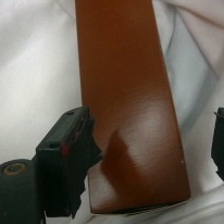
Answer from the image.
- Figure out the depth difference between the point at (212,52) and the closer box at (130,96)
A rough figure will do. Say it as you would aloud.
- Six centimetres.
- Which is the more faraway one, the point at (209,22) or the point at (100,196)?
- The point at (209,22).
- What margin of depth does the point at (73,9) have over the point at (198,108)? A rough figure will do. Say it as you would aloud.
- Four centimetres.
- Check if the point at (205,74) is closer to camera than the point at (124,108).
- No.
- For the log: distance between the point at (209,22) and the box at (130,96)? A rough figure will do. Say it as you would aloud.
- Twelve centimetres.
